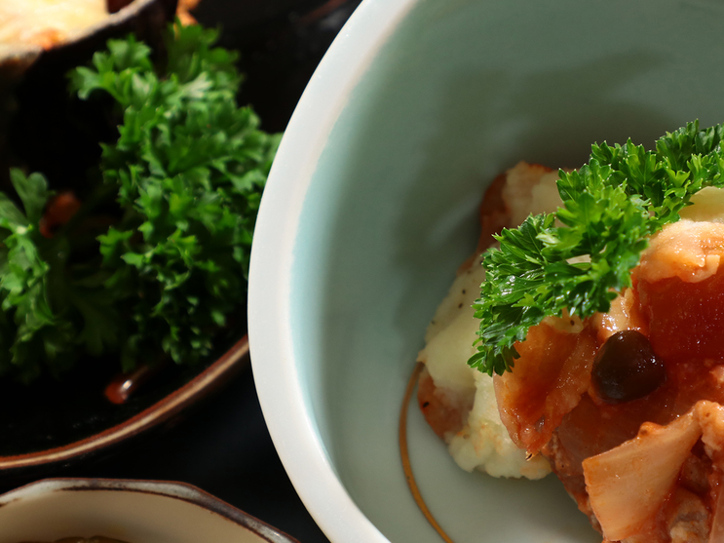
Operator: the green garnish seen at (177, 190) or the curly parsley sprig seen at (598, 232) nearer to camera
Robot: curly parsley sprig
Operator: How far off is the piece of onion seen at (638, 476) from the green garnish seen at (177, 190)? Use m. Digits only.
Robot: 0.105
